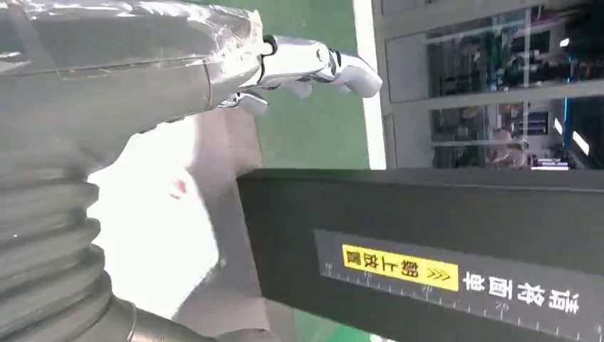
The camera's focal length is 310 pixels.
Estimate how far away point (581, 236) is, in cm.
17.0
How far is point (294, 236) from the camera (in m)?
0.299
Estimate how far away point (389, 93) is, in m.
2.380
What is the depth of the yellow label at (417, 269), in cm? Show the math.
True span ~ 9.2 cm
Edges: (343, 255), (458, 278)
Apparent span = sqrt((458 - 343)**2 + (278 - 255)**2) = 117 px
Distance from the camera = focal length * true span / apparent span = 310 * 9.2 / 117 = 24.4 cm
